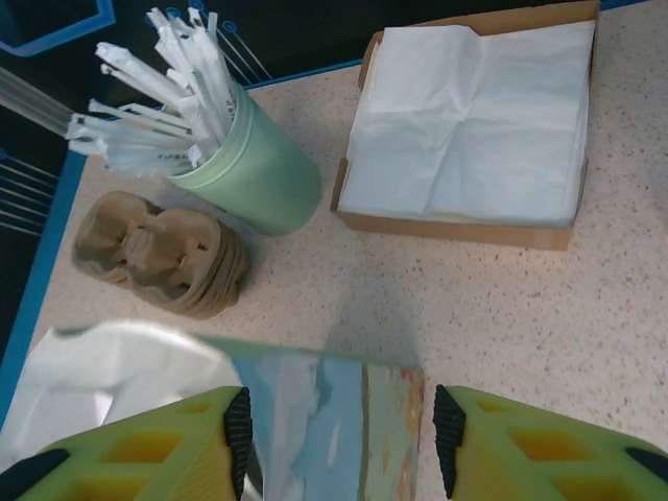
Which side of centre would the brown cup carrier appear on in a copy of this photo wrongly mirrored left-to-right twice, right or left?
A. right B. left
B

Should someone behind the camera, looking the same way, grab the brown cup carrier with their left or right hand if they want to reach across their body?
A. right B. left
A

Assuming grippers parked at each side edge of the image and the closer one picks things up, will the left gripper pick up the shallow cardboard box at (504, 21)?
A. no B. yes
A

